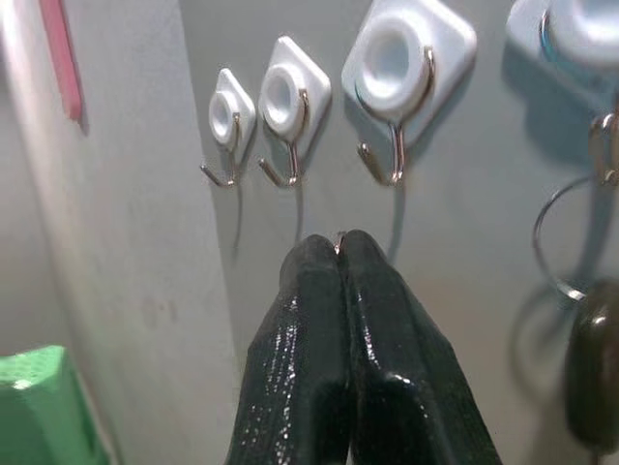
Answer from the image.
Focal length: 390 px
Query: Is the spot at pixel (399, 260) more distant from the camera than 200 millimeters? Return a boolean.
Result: False
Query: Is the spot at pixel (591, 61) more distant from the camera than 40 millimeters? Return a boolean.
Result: True
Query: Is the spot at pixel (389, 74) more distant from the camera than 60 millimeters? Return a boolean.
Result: True
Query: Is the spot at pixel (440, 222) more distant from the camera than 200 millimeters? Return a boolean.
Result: False
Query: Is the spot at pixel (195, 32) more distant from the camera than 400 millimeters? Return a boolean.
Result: False
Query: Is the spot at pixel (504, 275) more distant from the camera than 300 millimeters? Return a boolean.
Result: False
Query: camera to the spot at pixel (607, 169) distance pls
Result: 88 millimeters.
